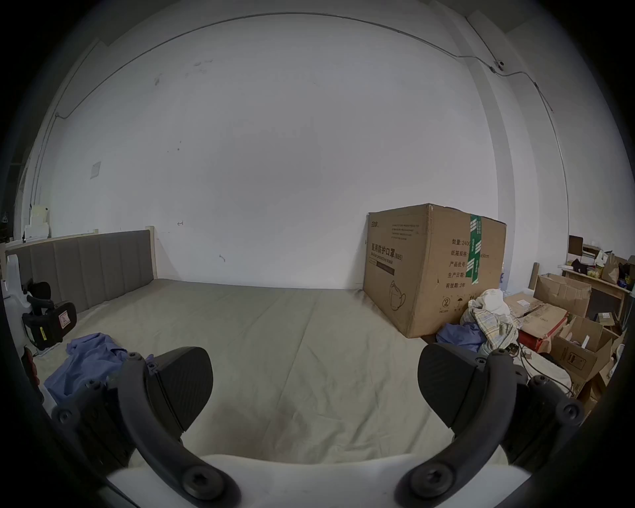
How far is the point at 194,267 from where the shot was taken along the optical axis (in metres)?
1.108

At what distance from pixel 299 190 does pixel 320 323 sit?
77.9 cm

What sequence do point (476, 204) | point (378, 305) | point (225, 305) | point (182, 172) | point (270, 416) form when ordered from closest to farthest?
1. point (270, 416)
2. point (225, 305)
3. point (378, 305)
4. point (182, 172)
5. point (476, 204)

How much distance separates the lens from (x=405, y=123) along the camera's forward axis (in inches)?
42.00

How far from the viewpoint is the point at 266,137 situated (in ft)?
3.372

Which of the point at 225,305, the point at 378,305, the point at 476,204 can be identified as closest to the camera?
the point at 225,305

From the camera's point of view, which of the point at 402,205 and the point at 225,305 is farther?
the point at 402,205

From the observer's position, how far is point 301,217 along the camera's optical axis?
3.703 feet

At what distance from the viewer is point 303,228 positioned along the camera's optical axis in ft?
3.738

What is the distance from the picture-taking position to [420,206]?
1.958 ft

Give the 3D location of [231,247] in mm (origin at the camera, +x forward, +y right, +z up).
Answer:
(1115, -551, 47)

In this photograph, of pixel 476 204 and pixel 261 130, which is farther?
pixel 476 204

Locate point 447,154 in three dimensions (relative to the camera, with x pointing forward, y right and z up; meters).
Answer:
(1.128, 1.038, 0.799)

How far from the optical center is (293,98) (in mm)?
992

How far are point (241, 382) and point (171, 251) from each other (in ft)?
3.782

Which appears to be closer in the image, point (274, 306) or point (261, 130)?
point (274, 306)

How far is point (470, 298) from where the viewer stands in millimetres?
612

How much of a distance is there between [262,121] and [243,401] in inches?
55.14

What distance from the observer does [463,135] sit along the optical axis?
1.108 m

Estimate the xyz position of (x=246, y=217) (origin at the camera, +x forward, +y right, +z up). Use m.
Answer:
(1.098, -0.438, 0.230)

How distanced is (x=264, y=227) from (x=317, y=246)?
0.345 metres

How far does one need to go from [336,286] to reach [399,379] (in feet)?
2.701

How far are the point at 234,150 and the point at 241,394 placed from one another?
4.139 feet
